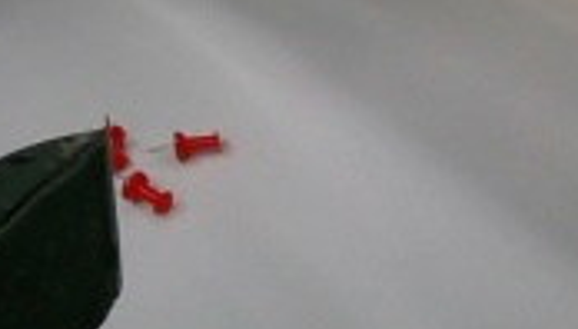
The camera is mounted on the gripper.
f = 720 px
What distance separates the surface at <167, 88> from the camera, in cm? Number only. 25.4
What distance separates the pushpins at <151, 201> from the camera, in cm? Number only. 21.6
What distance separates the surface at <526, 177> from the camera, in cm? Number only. 19.8
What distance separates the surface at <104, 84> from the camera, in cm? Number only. 26.1
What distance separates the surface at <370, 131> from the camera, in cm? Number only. 22.2
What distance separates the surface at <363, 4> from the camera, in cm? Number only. 26.8
